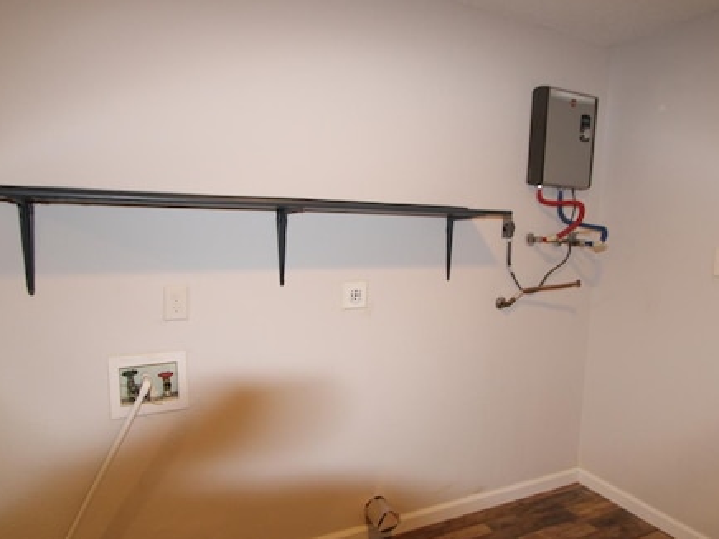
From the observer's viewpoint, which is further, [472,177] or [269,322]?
[472,177]

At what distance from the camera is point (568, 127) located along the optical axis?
1.98 m

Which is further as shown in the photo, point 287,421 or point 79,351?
point 287,421

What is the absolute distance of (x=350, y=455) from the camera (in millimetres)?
1733

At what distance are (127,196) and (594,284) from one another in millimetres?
2179

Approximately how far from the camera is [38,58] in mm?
1224

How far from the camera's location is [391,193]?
67.8 inches

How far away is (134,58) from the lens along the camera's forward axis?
4.35 feet

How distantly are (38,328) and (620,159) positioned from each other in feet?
8.27

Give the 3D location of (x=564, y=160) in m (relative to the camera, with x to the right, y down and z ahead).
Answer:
(0.94, -0.50, 1.99)

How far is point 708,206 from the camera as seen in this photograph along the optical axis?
1827 mm

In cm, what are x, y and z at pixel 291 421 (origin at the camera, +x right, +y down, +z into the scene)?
(-26, 58, 161)

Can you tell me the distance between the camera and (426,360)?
1.86 meters

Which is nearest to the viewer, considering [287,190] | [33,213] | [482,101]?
[33,213]

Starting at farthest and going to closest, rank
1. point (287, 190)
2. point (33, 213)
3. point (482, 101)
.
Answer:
point (482, 101)
point (287, 190)
point (33, 213)

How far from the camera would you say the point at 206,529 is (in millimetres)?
1507

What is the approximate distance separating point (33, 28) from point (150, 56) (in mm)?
294

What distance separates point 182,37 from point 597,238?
2.03 meters

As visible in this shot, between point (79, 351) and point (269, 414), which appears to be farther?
point (269, 414)

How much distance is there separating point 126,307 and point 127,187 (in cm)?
38

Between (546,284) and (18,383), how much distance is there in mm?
2136

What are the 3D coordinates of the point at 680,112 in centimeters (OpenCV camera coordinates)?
(141, -69, 192)

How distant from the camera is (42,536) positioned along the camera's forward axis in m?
1.30
